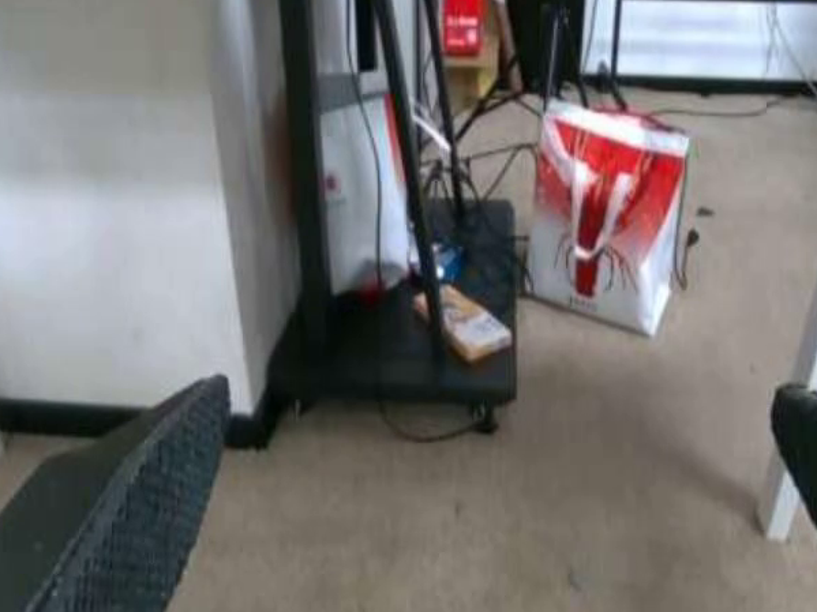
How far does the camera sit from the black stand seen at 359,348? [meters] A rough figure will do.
About 1.15 meters.
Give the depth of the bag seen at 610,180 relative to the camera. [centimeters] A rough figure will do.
Somewhere near 127 centimeters.
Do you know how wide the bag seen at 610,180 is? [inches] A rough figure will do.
Roughly 11 inches.
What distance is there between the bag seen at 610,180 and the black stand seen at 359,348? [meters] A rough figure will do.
About 0.54 meters apart.
